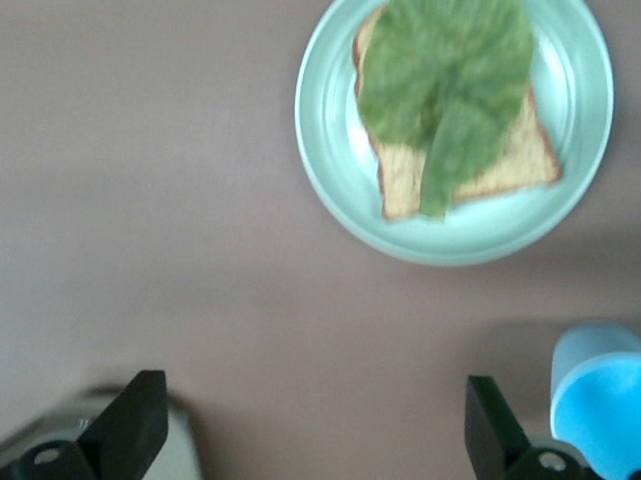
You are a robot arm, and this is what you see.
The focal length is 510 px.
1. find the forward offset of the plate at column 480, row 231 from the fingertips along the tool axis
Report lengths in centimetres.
18.0 centimetres
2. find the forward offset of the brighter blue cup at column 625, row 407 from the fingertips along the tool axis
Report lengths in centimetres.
15.8 centimetres
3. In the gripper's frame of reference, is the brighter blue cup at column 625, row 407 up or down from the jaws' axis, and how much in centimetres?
down: 8.0 centimetres
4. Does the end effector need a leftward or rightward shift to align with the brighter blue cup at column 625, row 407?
right
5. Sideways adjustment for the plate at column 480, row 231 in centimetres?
right: 9.8 centimetres
